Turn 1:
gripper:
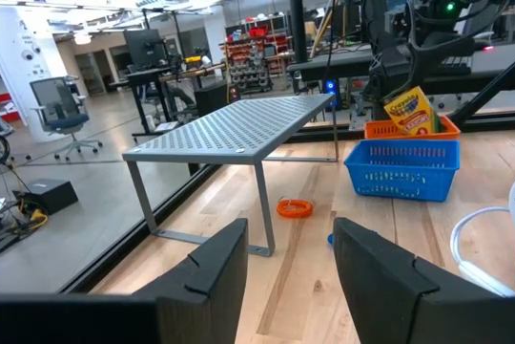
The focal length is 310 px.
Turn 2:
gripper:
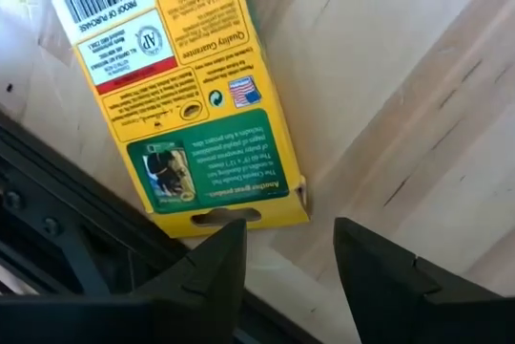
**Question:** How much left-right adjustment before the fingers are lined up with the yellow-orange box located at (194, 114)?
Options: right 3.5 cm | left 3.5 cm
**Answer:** left 3.5 cm

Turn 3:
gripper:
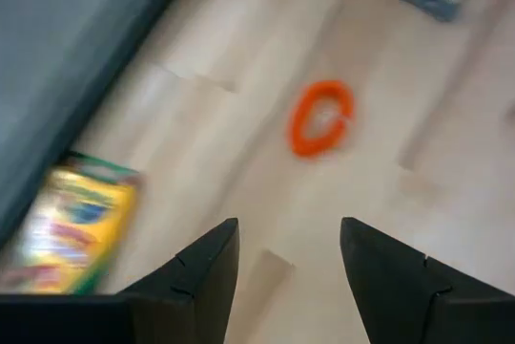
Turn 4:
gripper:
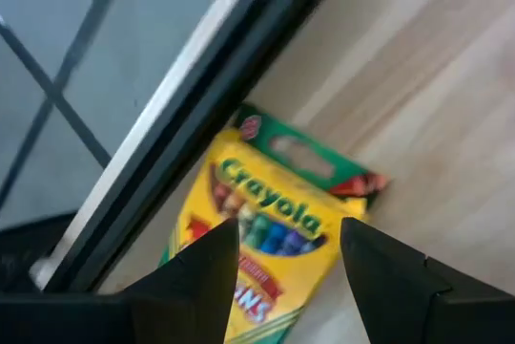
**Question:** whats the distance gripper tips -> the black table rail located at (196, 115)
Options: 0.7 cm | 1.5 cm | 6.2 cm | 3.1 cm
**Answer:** 6.2 cm

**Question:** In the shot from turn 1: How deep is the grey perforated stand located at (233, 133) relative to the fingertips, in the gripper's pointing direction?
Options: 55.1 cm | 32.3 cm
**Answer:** 32.3 cm

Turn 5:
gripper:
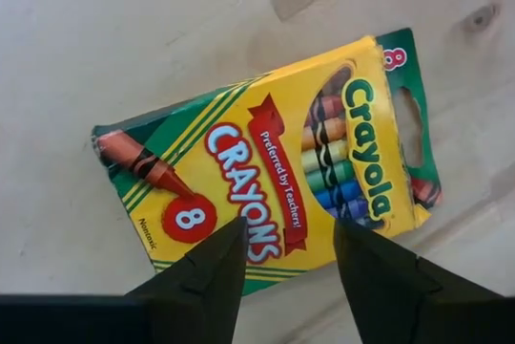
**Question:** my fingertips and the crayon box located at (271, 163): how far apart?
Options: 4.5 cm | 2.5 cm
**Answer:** 2.5 cm

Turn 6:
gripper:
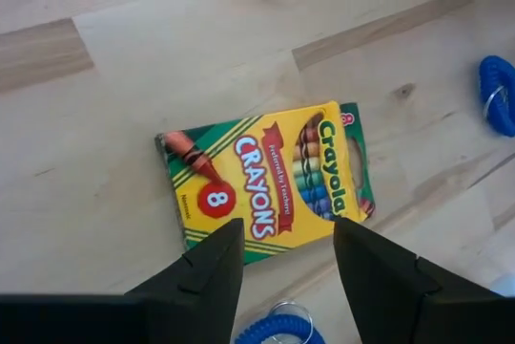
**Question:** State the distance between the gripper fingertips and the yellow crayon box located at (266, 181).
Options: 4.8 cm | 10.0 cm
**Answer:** 4.8 cm

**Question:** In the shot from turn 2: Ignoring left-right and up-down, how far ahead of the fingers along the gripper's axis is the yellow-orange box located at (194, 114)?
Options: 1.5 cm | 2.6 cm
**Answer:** 1.5 cm

